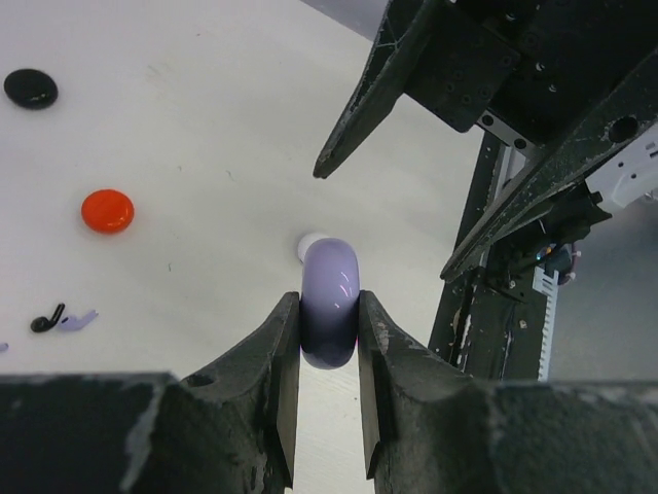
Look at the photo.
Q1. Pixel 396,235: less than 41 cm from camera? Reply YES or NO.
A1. NO

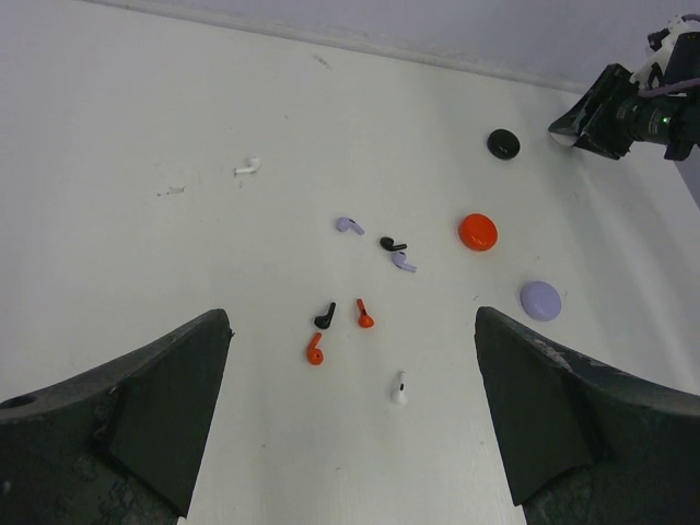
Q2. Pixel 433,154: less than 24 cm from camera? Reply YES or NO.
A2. NO

